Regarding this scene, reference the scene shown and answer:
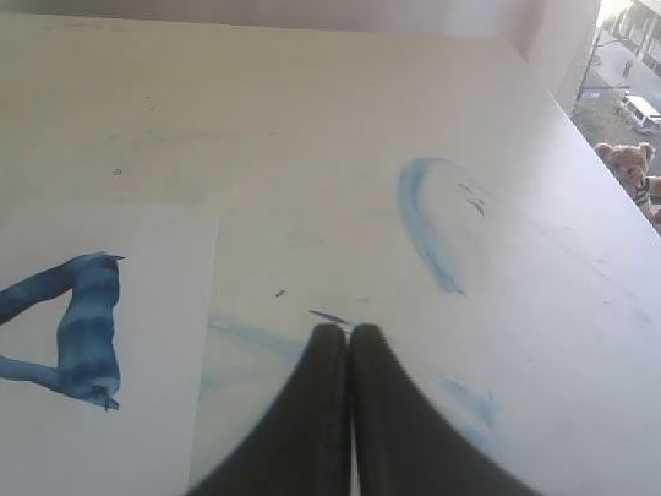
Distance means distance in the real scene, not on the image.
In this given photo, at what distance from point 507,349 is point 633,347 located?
0.073 m

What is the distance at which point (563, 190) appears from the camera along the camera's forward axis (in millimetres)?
462

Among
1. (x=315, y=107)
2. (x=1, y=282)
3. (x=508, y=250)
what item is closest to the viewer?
(x=1, y=282)

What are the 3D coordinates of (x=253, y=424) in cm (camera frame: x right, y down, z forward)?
(-3.5, 8.0, 28.1)

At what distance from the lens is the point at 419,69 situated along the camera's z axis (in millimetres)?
624

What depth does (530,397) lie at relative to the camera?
1.010 feet

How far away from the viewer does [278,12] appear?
72.5 centimetres

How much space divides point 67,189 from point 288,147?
0.163 m

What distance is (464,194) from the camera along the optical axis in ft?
1.461

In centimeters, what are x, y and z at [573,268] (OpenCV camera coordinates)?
(15.6, 1.3, 39.0)

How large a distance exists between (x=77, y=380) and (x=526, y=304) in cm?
24.6

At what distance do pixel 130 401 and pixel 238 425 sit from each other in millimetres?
51

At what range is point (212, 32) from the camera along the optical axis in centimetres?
65.0

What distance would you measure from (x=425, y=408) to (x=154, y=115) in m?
0.459

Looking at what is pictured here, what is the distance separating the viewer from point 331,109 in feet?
1.750

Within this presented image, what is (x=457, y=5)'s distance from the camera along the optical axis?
0.723 m

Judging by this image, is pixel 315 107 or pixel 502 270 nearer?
pixel 502 270

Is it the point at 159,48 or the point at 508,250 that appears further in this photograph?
the point at 159,48

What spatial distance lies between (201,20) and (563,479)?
64.7cm

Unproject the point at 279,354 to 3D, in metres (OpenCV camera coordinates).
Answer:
(-0.026, 0.054, 0.314)

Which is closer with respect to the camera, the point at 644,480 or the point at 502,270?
the point at 644,480

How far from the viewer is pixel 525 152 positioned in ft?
1.651

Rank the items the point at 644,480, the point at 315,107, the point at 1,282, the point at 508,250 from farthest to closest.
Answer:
the point at 315,107
the point at 508,250
the point at 1,282
the point at 644,480
